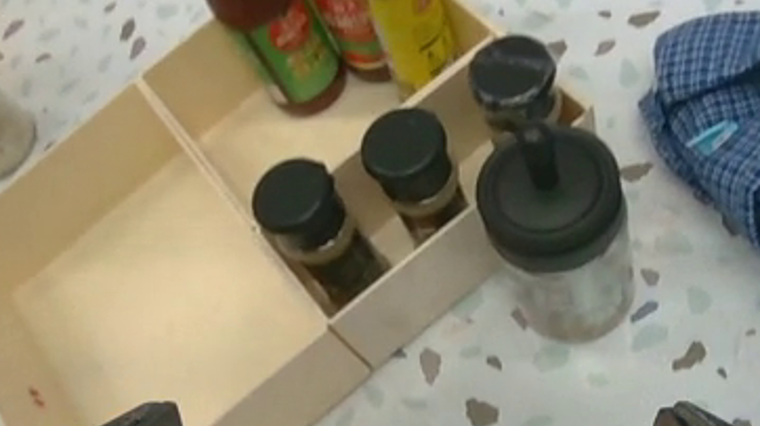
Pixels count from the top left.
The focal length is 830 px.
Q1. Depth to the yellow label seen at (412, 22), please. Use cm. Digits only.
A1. 43.9

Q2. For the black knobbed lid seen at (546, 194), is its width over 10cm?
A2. no

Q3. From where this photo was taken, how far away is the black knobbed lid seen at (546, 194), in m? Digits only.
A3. 0.348

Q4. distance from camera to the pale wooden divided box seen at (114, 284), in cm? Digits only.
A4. 53.6

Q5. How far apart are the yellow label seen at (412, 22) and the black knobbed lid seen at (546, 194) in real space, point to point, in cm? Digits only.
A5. 15.2

